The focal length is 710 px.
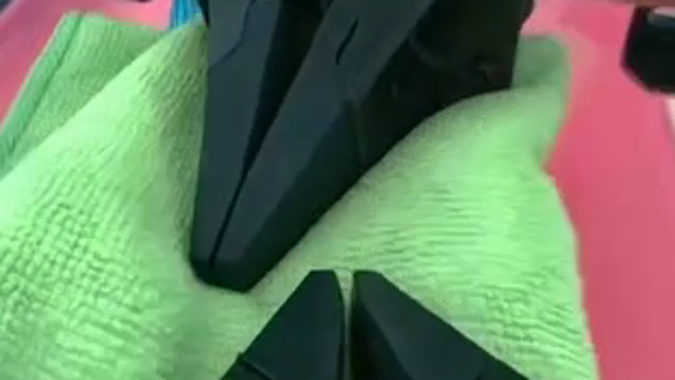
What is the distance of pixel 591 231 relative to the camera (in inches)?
9.21

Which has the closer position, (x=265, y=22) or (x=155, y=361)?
(x=155, y=361)

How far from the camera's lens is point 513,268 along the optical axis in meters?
0.110

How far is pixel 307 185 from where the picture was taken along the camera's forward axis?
0.125 meters

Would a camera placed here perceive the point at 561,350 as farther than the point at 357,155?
No

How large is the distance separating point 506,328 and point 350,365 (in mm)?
23

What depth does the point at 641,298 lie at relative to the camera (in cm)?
21.9

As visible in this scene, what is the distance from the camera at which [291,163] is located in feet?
0.406

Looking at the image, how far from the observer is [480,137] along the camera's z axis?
0.437 feet

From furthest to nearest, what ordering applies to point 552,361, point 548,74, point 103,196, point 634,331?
1. point 634,331
2. point 548,74
3. point 103,196
4. point 552,361

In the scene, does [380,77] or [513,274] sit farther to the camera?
[380,77]

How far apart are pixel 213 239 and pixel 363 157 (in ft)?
0.109

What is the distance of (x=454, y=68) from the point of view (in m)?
0.149

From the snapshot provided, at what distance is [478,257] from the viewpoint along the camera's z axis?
0.363ft

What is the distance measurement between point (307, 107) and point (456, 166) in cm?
2.9

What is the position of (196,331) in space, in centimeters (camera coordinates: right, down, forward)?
(-2.4, 2.4, 11.9)

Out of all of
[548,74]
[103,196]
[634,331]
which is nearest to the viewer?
[103,196]

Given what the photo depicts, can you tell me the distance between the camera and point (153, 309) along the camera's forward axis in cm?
11.9

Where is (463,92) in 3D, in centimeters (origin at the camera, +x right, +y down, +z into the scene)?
(2.7, -2.1, 15.3)

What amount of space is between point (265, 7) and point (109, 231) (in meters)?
0.052

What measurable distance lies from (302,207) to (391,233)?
1.8cm

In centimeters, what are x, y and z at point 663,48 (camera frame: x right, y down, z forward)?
(7.3, -3.2, 16.3)

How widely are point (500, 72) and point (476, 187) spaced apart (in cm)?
3.9
